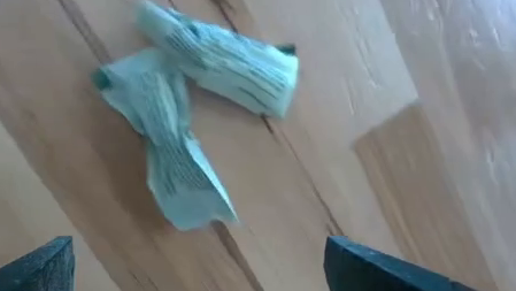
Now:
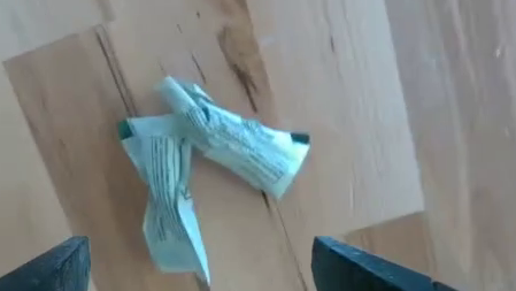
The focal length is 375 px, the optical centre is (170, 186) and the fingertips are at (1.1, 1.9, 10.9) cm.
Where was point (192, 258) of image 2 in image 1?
[212, 203]
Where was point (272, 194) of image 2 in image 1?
[276, 114]
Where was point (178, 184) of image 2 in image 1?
[179, 122]
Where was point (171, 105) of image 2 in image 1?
[150, 35]
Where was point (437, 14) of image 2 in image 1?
out of view
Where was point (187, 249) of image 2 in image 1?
[205, 197]
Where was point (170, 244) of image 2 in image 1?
[182, 196]
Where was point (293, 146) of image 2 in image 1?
[285, 58]
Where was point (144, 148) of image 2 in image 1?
[130, 91]
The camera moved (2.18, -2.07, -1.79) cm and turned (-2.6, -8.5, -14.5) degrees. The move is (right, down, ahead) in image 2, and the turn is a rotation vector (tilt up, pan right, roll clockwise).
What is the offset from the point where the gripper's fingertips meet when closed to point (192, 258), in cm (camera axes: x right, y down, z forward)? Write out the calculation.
In image 1: (212, 203)
Lens distortion: small
Without the rotation = (212, 203) rotated by (2.6, 8.5, 14.5) degrees = (265, 204)
Parallax in x = 265 - 192 = 73 px
Pixels from centre = 265 - 170 = 95 px
Depth = (focal length * move right - pixels from centre * move ahead) / parallax = (375 * 2.18 - 95 * (-1.79)) / 73 = (817.5 - (-170.05)) / 73 = 987.55 / 73 = 13.5 cm
Right of the camera = (x - centre x) * depth / focal length = (192 - 170) * 13.5 / 375 = 0.8 cm
Down from the camera = (y - centre y) * depth / focal length = (258 - 186) * 13.5 / 375 = 2.6 cm
From the fingertips = (right, down, depth) - fingertips = (0.8, 2.6, 13.5) - (1.1, 1.9, 10.9) = (-0.3, 0.7, 2.6) cm
Between the fingers? no
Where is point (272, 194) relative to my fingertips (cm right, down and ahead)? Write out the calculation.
In image 1: (276, 114)
Lens distortion: small
Without the rotation = (276, 114) rotated by (2.6, 8.5, 14.5) degrees = (358, 130)
Parallax in x = 358 - 272 = 86 px
Pixels from centre = 358 - 170 = 188 px
Depth = (focal length * move right - pixels from centre * move ahead) / parallax = (375 * 2.18 - 188 * (-1.79)) / 86 = (817.5 - (-336.52)) / 86 = 1154.02 / 86 = 13.4 cm
Right of the camera = (x - centre x) * depth / focal length = (272 - 170) * 13.4 / 375 = 3.6 cm
Down from the camera = (y - centre y) * depth / focal length = (194 - 186) * 13.4 / 375 = 0.3 cm
From the fingertips = (right, down, depth) - fingertips = (3.6, 0.3, 13.4) - (1.1, 1.9, 10.9) = (2.5, -1.6, 2.5) cm
Between the fingers? no
